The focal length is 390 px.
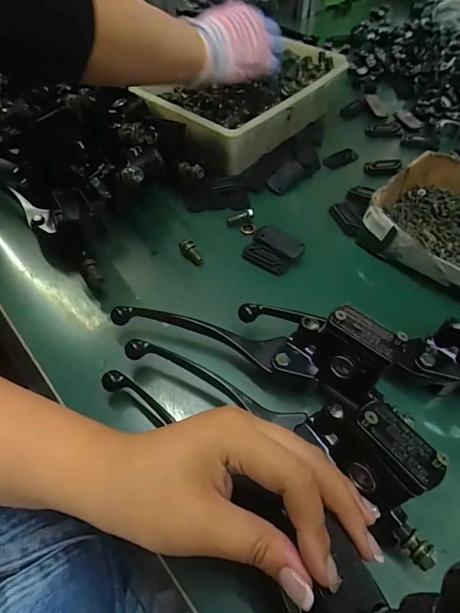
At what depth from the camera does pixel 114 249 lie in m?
0.409

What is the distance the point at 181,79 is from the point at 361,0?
2.093 feet

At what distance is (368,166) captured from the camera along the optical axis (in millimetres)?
474

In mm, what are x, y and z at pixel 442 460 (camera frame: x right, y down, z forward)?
(112, 81, 207)

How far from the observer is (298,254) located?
0.384 m

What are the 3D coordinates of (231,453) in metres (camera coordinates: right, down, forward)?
(0.001, 0.070, 0.187)

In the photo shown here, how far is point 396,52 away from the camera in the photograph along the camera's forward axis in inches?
24.78

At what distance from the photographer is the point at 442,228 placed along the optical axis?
0.407 m

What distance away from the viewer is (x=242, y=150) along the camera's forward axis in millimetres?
448

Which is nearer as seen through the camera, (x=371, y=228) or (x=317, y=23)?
(x=371, y=228)

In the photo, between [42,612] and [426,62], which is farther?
[426,62]

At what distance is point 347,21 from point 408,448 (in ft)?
2.831

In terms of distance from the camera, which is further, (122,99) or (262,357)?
(122,99)

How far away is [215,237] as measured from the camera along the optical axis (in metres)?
0.421

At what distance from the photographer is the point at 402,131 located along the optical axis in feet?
1.710

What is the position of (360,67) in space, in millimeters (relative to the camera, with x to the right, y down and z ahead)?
(204, -373, 614)

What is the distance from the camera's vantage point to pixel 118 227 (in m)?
0.425

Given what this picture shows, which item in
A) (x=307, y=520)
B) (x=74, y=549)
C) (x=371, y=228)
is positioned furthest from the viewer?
(x=371, y=228)

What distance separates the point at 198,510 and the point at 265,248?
0.267 metres

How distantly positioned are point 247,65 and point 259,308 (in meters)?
0.262

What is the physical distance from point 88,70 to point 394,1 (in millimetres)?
769

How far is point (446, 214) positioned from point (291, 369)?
0.264m

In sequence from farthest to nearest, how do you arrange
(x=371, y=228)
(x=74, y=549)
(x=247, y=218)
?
1. (x=247, y=218)
2. (x=371, y=228)
3. (x=74, y=549)
